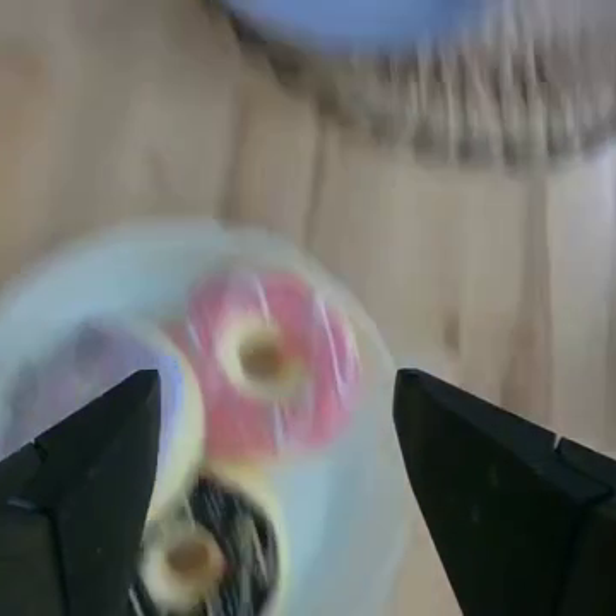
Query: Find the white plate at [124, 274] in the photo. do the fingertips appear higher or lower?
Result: Lower.
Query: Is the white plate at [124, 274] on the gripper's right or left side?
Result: Left.
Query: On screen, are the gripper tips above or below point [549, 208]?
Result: Below.
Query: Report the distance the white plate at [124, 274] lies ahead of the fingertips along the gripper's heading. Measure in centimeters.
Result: 12.9 centimeters.
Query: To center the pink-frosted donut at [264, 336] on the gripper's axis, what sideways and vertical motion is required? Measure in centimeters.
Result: Right by 0.1 centimeters, down by 3.7 centimeters.
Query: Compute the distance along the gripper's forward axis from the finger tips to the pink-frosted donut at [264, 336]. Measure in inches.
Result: 4.5 inches.
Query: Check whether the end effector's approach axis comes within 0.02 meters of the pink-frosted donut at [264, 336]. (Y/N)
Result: N.
